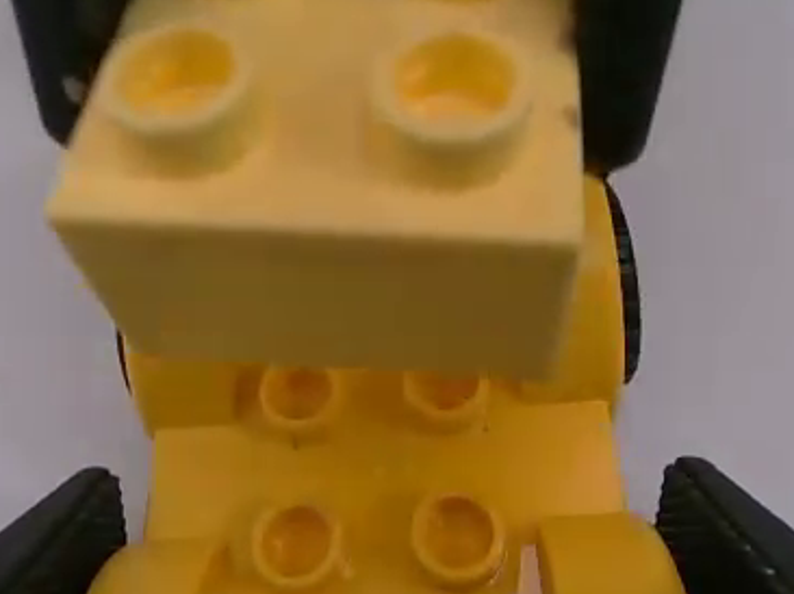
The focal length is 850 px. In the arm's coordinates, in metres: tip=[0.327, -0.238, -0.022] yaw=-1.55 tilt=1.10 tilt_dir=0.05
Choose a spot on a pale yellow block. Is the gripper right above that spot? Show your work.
Pale yellow block: at (304, 241)
Going straight down, the gripper lands at: (391, 512)
Error right in the image ≈ -0.001 m
Error up in the image ≈ -0.002 m
Image right, in the arm's axes = (cos(yaw), sin(yaw)) = (cos(-1.55), sin(-1.55)) = (0.021, -1.000)
Image up, in the arm's axes = (-sin(yaw), cos(yaw)) = (1.000, 0.021)
Move = error right × image right + error up × image up = -0.001 × (0.021, -1.000) + (-0.002) × (1.000, 0.021) = (-0.002, 0.001) m
Goal = tip + move = (0.327, -0.238) + (-0.002, 0.001) = (0.325, -0.237) m
Length of the move = √((-0.002)² + 0.001²) = 0.002 m
Lined up (within 0.02 m)? 0.002 < 0.02, so yes
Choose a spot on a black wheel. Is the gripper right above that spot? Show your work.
Black wheel: at (636, 337)
Going straight down, the gripper lands at: (391, 512)
Error right in the image ≈ 0.029 m
Error up in the image ≈ 0.016 m
Image right, in the arm's axes = (cos(yaw), sin(yaw)) = (cos(-1.55), sin(-1.55)) = (0.021, -1.000)
Image up, in the arm's axes = (-sin(yaw), cos(yaw)) = (1.000, 0.021)
Move = error right × image right + error up × image up = 0.029 × (0.021, -1.000) + 0.016 × (1.000, 0.021) = (0.017, -0.029) m
Goal = tip + move = (0.327, -0.238) + (0.017, -0.029) = (0.344, -0.267) m
Length of the move = √(0.017² + (-0.029)²) = 0.034 m
Lined up (within 0.02 m)? 0.034 ≥ 0.02, so no
